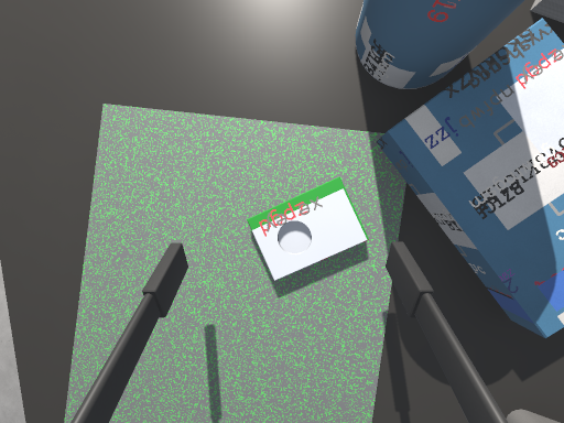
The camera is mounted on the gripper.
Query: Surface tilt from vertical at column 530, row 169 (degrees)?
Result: about 90°
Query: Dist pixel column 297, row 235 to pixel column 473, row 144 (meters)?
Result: about 0.107 m
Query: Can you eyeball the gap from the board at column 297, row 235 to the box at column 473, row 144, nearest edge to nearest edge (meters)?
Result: about 0.032 m
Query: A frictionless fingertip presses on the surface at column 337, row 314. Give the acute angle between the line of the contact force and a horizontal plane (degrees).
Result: about 90°
